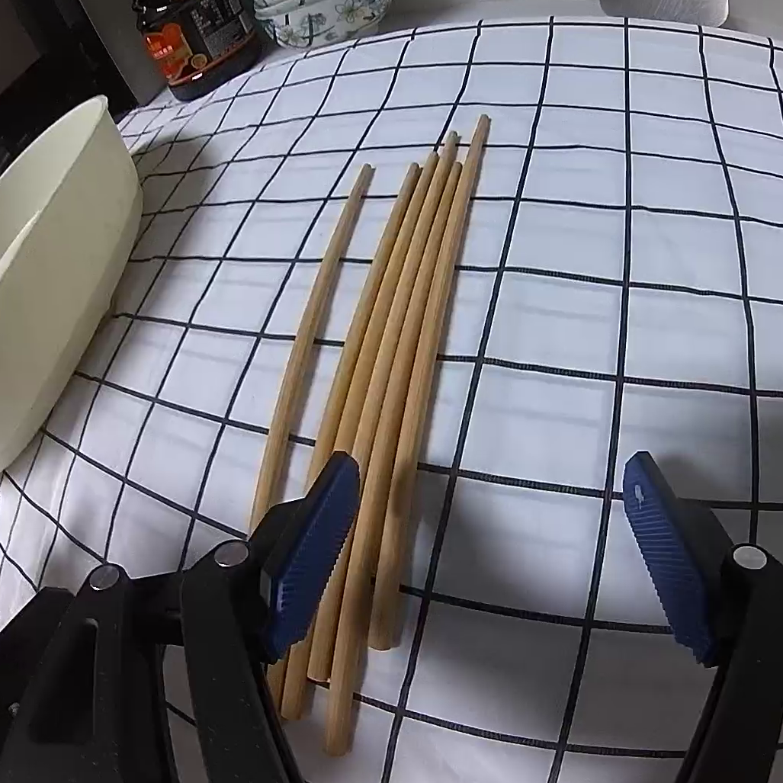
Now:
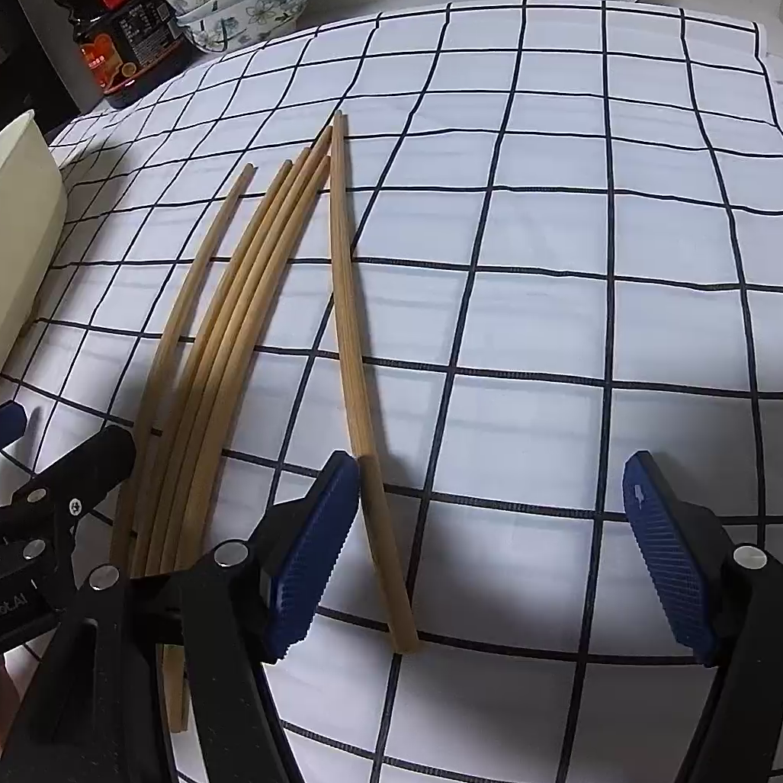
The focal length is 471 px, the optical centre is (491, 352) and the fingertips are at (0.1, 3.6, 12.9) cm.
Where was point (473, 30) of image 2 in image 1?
[578, 45]
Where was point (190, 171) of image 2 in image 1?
[293, 167]
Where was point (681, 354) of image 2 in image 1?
out of view
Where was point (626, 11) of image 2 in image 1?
[720, 38]
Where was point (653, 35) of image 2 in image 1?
[747, 63]
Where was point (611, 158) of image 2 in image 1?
[730, 185]
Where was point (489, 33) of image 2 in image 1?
[595, 50]
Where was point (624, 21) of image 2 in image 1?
[720, 48]
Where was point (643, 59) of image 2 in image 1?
[739, 87]
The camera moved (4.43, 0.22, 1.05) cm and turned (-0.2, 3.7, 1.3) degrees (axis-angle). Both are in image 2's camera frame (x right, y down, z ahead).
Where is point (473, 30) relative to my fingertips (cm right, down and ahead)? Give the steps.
Same point in image 1: (578, 45)
Lens distortion: too large to triangulate
Estimated depth: about 23.0 cm
Right of the camera: about -1.1 cm
Down from the camera: about -19.1 cm
From the fingertips = (right, down, depth) - fingertips = (-1.1, -19.1, 23.0) - (0.1, 3.6, 12.9) = (-1.2, -22.7, 10.1) cm
Between the fingers? no
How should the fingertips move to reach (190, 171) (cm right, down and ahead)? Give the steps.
Same point in image 1: (293, 167)
Lens distortion: too large to triangulate
Estimated depth: about 21.4 cm
Right of the camera: about -17.2 cm
Down from the camera: about -10.4 cm
From the fingertips = (right, down, depth) - fingertips = (-17.2, -10.4, 21.4) - (0.1, 3.6, 12.9) = (-17.3, -14.0, 8.5) cm
Between the fingers? no
